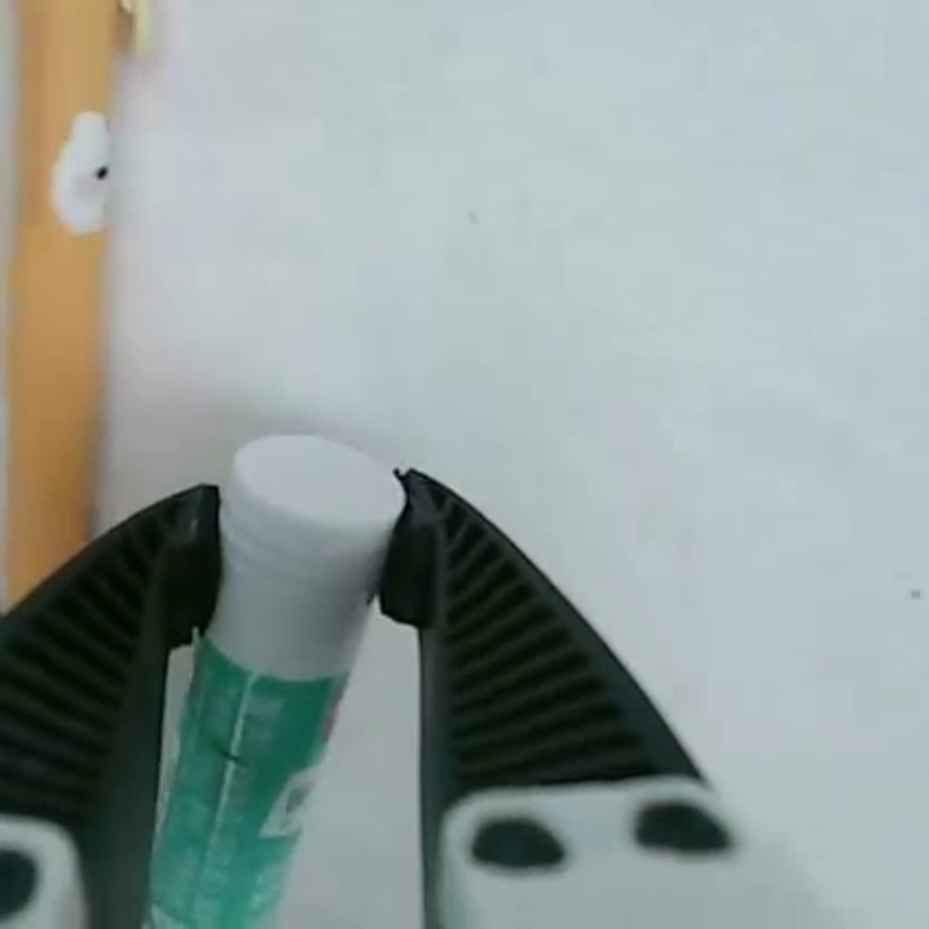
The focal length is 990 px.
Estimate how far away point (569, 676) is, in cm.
9.8
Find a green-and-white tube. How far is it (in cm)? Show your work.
Pixel: (278, 643)
Edges: (197, 670), (336, 713)
Span in the image = √((336 − 197)² + (713 − 670)²) = 145 px
Real span ≈ 1.9 cm
Depth = focal length × real span / span in the image = 990 × 1.9 / 145 = 13.0 cm
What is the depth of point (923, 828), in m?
0.154
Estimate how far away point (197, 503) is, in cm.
12.2
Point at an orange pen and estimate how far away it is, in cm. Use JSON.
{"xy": [69, 203], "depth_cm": 11.2}
